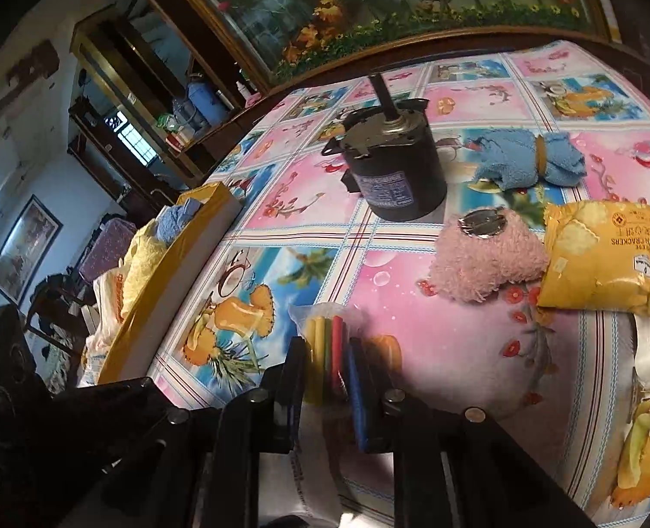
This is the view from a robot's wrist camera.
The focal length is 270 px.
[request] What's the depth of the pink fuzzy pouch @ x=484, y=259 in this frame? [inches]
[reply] around 3.8 inches
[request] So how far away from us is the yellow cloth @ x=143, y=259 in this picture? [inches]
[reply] around 9.4 inches
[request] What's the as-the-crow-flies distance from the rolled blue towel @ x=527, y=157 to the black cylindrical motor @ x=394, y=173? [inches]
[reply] around 3.4 inches
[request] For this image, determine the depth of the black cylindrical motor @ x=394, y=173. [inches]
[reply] around 5.4 inches
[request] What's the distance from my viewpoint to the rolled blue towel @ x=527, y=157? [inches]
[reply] around 4.5 inches
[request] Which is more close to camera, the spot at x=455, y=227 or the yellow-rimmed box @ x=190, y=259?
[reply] the spot at x=455, y=227
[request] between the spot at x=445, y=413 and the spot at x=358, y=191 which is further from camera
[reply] the spot at x=358, y=191
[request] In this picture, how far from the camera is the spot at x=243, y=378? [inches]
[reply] around 5.9 inches
